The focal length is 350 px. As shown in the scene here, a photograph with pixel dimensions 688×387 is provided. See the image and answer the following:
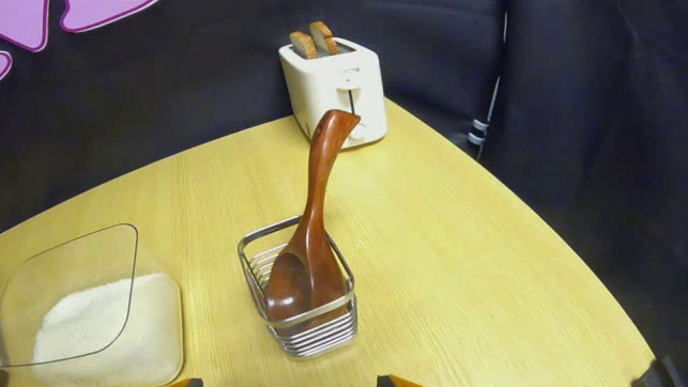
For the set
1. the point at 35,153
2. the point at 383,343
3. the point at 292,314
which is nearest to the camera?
the point at 292,314

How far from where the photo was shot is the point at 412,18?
0.585 m

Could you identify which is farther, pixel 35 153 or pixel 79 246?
pixel 35 153

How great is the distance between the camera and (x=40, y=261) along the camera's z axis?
0.278m

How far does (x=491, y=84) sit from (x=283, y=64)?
431 mm

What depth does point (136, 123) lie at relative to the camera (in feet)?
1.732

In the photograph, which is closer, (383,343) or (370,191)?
(383,343)

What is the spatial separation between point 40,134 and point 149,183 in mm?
237

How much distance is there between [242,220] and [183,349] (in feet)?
0.701

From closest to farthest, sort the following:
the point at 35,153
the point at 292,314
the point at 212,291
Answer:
the point at 292,314 < the point at 212,291 < the point at 35,153

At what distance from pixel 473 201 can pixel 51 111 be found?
0.649 m

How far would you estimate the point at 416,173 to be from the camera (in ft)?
1.564

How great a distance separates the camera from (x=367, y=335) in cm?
28.8

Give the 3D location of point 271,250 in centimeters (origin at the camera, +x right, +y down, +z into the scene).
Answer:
(-6.4, 5.7, 29.9)

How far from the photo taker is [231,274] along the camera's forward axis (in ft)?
1.224

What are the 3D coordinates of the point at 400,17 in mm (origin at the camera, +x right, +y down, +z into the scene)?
(125, -385, 583)

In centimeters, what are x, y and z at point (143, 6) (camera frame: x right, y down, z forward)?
(-25.9, -32.2, 36.8)

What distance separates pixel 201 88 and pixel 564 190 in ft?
2.330

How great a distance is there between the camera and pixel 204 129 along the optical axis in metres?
0.617

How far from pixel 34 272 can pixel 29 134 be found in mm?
309

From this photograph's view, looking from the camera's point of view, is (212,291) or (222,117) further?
(222,117)

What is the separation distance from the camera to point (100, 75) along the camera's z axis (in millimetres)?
419

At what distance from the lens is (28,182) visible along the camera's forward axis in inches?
18.07
